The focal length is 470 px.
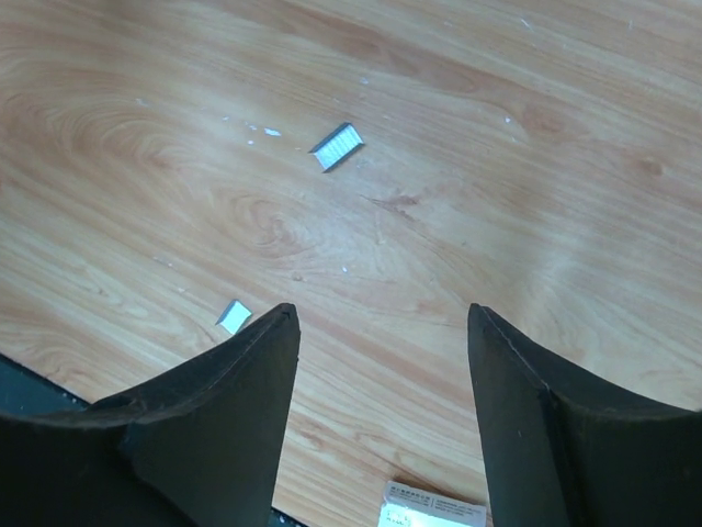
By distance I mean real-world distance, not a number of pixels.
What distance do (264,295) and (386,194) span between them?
89 mm

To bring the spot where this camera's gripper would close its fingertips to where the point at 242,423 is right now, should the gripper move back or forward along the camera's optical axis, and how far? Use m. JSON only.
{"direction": "back", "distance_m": 0.055}

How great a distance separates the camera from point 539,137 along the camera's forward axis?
0.666 ft

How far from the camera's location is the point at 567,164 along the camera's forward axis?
201 mm

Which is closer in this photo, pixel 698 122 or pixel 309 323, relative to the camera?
pixel 698 122

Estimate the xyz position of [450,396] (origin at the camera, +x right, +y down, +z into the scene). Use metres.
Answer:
(0.052, 0.069, 0.242)

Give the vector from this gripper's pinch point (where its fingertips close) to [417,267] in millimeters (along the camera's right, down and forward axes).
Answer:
(29, -15, 83)

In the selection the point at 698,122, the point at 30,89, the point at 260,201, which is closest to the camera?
the point at 698,122

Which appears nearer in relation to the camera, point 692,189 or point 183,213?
point 692,189

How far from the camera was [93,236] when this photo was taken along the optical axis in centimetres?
29.3

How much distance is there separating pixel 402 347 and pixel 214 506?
0.172 metres

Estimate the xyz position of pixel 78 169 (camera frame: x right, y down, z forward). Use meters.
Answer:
(-0.159, -0.055, 0.286)

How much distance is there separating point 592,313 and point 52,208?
0.312 metres

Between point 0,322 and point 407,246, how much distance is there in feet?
0.945

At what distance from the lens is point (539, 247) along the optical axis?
8.36 inches

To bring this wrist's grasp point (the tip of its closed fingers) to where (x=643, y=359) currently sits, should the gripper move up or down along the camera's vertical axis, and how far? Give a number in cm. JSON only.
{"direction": "down", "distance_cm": 2.7}

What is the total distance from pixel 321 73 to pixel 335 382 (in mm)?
161

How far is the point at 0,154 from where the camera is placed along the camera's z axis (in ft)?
0.990

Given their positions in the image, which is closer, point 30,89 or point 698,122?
point 698,122

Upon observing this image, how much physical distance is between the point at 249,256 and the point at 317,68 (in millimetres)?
104

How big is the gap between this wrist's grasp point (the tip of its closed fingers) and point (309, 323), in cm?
11.3

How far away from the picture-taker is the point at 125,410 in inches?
2.82

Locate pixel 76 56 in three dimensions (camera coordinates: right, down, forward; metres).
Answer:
(-0.152, -0.115, 0.270)

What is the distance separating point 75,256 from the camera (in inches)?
11.83

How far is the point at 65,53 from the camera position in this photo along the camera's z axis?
0.271 metres

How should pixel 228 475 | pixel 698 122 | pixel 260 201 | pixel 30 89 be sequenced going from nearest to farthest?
pixel 228 475, pixel 698 122, pixel 260 201, pixel 30 89

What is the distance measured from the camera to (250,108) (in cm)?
24.3
